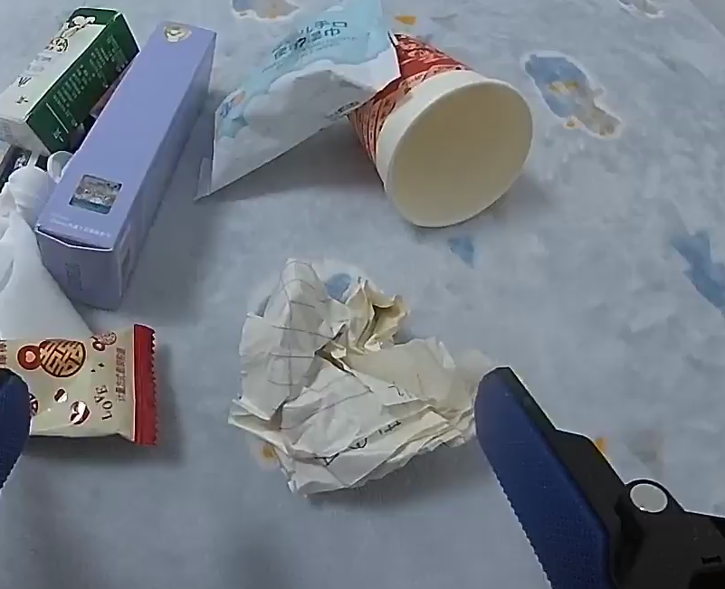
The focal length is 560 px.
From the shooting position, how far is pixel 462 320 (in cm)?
22.2

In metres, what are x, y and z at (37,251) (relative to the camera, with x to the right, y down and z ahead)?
(-0.125, -0.015, 0.189)

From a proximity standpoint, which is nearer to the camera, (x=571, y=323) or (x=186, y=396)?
(x=186, y=396)

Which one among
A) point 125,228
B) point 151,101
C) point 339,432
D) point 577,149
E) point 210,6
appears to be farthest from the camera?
point 210,6

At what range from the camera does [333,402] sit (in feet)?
0.528

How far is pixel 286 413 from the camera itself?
0.159 m

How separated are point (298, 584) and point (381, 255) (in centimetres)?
13.6

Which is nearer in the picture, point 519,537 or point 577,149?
point 519,537

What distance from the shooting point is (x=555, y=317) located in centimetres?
22.6

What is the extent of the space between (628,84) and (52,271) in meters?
0.363

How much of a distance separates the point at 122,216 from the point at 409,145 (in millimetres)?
110

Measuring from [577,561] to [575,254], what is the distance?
0.191 metres

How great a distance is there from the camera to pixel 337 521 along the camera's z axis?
6.88 inches

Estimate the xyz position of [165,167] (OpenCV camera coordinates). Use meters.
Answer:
(-0.086, -0.056, 0.230)

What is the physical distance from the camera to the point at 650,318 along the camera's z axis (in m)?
0.229

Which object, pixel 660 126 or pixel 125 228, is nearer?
pixel 125 228

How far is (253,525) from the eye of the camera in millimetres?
171

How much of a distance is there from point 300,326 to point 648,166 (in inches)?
9.27

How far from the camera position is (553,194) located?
0.872 ft

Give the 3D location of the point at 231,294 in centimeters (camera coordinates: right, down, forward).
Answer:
(-5.3, 0.0, 22.0)

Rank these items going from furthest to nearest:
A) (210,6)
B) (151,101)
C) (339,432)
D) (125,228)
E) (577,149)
(210,6), (577,149), (151,101), (125,228), (339,432)

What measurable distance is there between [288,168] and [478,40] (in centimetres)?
18.1

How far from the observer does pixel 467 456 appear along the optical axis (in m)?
0.191
